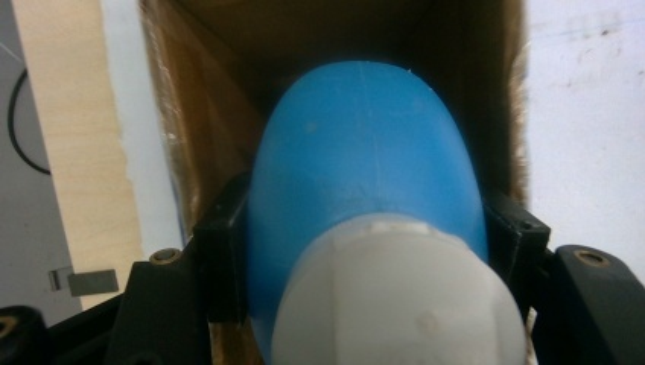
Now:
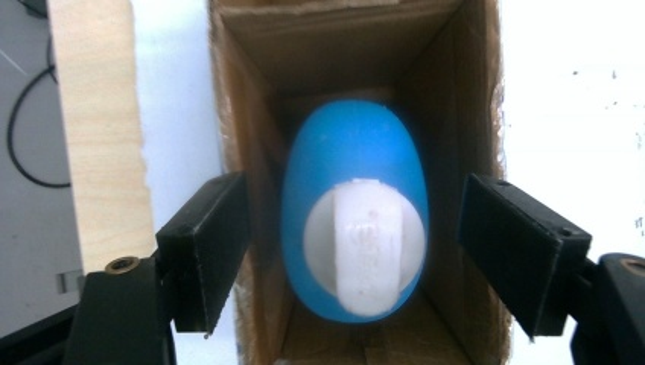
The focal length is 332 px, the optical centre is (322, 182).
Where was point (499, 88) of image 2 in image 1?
[521, 60]
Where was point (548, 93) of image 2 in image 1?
[571, 60]
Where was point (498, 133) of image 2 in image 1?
[518, 119]
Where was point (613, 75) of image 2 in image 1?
out of view
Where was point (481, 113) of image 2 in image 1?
[496, 93]
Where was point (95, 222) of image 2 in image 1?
[80, 218]
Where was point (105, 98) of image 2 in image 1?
[79, 84]
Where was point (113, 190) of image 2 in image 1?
[95, 184]
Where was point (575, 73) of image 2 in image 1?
[605, 35]
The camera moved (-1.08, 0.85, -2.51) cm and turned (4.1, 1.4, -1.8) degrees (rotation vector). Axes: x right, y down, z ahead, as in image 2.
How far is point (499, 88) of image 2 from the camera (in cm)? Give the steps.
Match in image 1: (521, 60)
Lens distortion: small
Without the rotation = (521, 60) rotated by (-4.1, -1.4, 1.8) degrees = (509, 94)
Parallax in x = 509 - 499 = 10 px
Pixels from centre = 509 - 322 = 187 px
Depth = (focal length × move right - pixels from centre × move ahead) / parallax = (332 × (-1.08) - 187 × (-2.51)) / 10 = (-358.56 - (-469.37)) / 10 = 110.81 / 10 = 11.1 cm
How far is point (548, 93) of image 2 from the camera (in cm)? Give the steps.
Match in image 1: (571, 60)
Lens distortion: small
Without the rotation = (571, 60) rotated by (-4.1, -1.4, 1.8) degrees = (556, 96)
Parallax in x = 556 - 548 = 8 px, too small to triangulate
Depth by eye ≈ 27.5 cm
